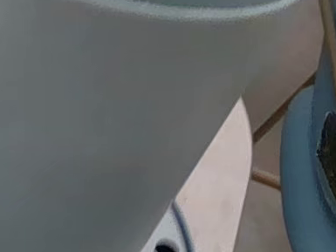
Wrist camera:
Q1. Work out how far the spot at pixel 128,77 is from the cup wall at 72,153. (in millimetres)
A1. ~21 millimetres

Q2. How far away from the viewer does the spot at pixel 128,77 sit? (in millimetres)
A2. ~95 millimetres

Q3. Tell me the distance between the spot at pixel 88,105 and the spot at pixel 76,108. (in millimetres)
A3. ~2 millimetres

Q4. Depth ordering question: the spot at pixel 296,51 in front of the cup wall at 72,153 relative to the camera? Answer yes or no.
A4. No

